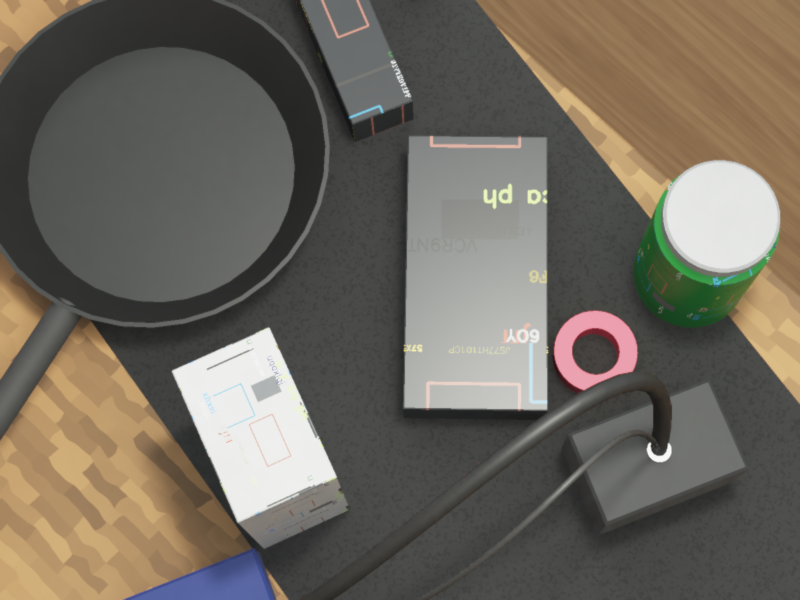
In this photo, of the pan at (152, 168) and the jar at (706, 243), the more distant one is the pan.
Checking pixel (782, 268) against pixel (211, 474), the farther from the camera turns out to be pixel (782, 268).
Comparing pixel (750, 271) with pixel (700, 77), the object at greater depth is pixel (700, 77).
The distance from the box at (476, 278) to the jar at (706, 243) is 17 cm.
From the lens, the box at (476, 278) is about 116 cm away.
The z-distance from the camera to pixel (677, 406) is 111 cm.
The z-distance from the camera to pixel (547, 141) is 122 cm.
